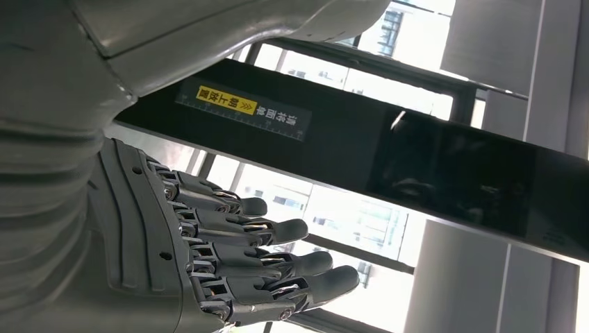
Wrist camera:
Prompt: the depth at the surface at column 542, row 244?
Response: The camera is 291 mm from the surface at column 542, row 244.

